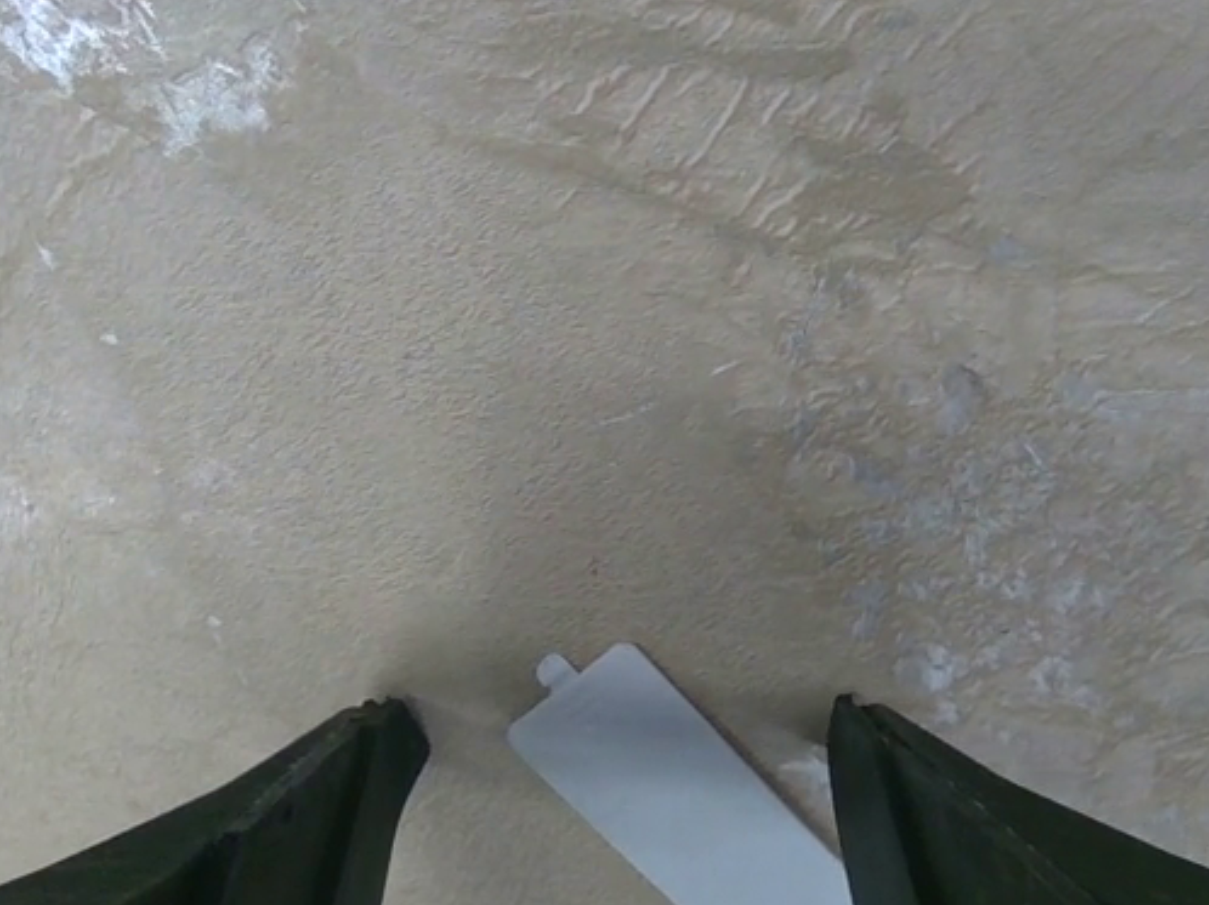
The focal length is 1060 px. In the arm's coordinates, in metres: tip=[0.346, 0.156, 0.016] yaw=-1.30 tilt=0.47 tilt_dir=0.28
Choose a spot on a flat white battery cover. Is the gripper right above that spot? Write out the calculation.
Flat white battery cover: pixel (680, 811)
Going straight down, the gripper lands at: (618, 685)
Offset right in the picture ≈ 0.009 m
Offset up in the picture ≈ -0.022 m
Picture right, in the arm's axes = (cos(yaw), sin(yaw)) = (cos(-1.30), sin(-1.30)) = (0.267, -0.964)
Picture up, in the arm's axes = (-sin(yaw), cos(yaw)) = (0.964, 0.267)
Move = offset right × picture right + offset up × picture up = 0.009 × (0.267, -0.964) + (-0.022) × (0.964, 0.267) = (-0.019, -0.015) m
Target = tip + move = (0.346, 0.156) + (-0.019, -0.015) = (0.327, 0.141) m
Length of the move = √((-0.019)² + (-0.015)²) = 0.024 m
Lined up (within 0.02 m)? 0.024 ≥ 0.02, so no
